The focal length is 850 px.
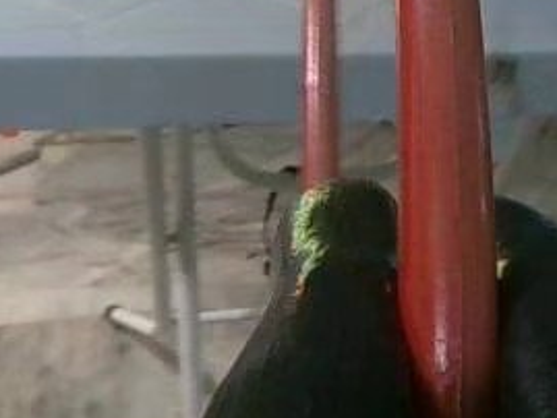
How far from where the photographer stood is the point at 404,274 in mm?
71

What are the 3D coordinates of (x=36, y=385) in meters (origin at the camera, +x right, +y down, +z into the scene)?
(-0.329, 0.242, 1.213)

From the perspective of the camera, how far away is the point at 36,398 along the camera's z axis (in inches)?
47.04

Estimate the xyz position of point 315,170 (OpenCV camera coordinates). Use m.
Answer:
(0.006, -0.006, 0.120)

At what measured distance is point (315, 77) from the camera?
12.8 cm

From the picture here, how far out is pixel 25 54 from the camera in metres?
0.411

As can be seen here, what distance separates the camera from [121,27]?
1.457 feet

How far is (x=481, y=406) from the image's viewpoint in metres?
0.065

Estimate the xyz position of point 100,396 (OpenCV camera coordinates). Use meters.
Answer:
(-0.240, 0.255, 1.196)

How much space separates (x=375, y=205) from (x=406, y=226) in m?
0.013

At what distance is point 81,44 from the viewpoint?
16.63 inches

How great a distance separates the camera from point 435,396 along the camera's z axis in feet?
0.216

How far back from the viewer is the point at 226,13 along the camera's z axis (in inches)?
18.34

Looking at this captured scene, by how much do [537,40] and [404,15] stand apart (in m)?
0.398
